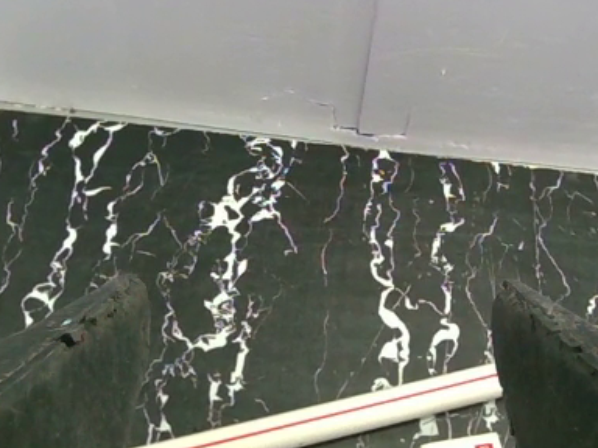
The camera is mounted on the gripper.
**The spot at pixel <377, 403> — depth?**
471 mm

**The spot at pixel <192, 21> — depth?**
550 mm

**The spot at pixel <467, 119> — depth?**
595 mm

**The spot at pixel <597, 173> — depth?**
613 mm

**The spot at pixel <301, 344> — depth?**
519 mm

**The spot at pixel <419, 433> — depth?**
480 mm

